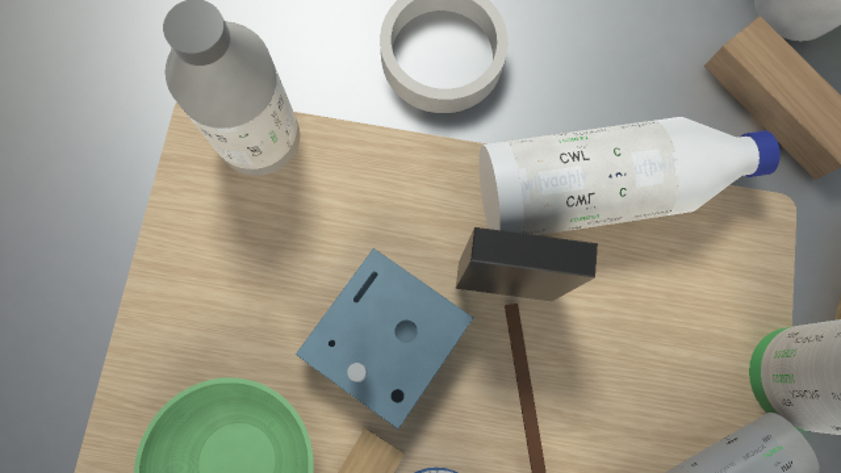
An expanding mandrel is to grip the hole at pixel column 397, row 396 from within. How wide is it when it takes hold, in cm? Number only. 0.8
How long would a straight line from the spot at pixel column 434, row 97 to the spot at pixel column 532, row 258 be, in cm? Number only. 16.0
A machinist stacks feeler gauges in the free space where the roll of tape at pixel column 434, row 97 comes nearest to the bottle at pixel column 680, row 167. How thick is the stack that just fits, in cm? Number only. 4.3
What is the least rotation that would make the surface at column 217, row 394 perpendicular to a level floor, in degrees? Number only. 36
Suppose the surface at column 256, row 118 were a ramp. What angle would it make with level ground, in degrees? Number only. 90
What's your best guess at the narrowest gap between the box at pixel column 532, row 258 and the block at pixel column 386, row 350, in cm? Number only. 1.3
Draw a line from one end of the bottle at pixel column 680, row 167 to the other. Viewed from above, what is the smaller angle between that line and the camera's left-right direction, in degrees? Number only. 9
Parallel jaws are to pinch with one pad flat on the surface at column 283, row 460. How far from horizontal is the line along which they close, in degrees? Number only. 50
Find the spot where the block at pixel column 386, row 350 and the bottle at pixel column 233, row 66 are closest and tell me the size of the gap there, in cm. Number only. 9.3
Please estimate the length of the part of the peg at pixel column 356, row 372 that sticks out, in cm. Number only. 2.4
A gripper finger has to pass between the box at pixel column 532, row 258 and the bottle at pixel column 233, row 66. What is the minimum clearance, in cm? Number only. 14.0
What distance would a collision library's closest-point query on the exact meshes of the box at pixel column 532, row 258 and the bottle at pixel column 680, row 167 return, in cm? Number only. 1.1
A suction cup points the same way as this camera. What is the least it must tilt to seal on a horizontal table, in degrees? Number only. 13
